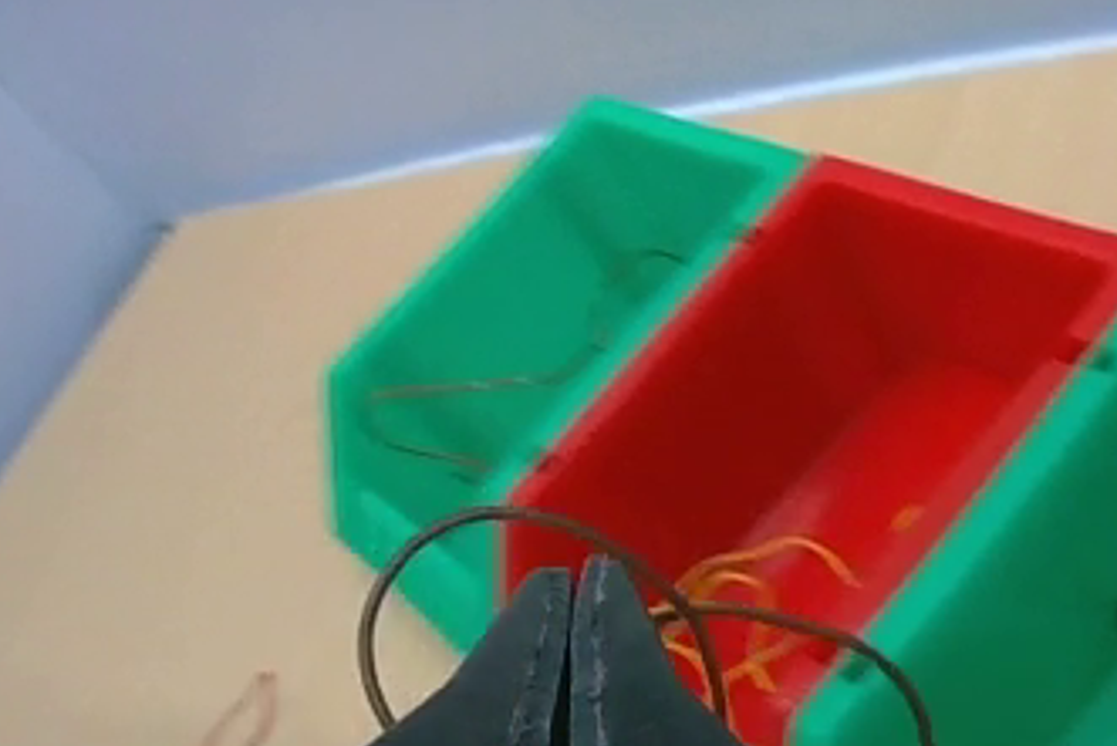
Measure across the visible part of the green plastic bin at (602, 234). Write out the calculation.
Physical size ~ 18.5 cm
Opposite edges: (336, 524), (695, 125)
Apparent size = sqrt((695 - 336)**2 + (524 - 125)**2) = 537 px
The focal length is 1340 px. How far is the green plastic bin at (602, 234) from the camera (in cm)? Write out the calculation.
Depth = focal length * physical size / apparent size = 1340 * 18.5 / 537 = 46.2 cm
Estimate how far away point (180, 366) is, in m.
0.699
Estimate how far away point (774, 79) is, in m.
0.570
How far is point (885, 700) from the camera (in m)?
0.276
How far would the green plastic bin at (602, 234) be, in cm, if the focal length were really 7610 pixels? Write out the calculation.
Depth = focal length * physical size / apparent size = 7610 * 18.5 / 537 = 262.2 cm
